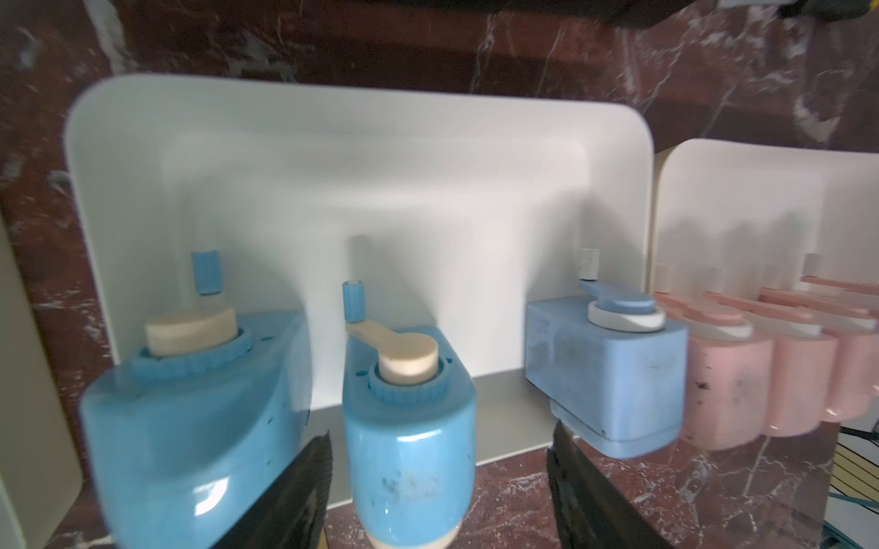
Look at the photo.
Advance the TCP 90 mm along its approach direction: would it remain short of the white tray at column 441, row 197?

Yes

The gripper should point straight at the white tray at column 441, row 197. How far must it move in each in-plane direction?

1 mm to the right, 42 mm up

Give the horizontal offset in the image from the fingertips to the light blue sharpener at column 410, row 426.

10 mm to the left

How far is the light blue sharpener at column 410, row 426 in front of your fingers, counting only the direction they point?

14 mm

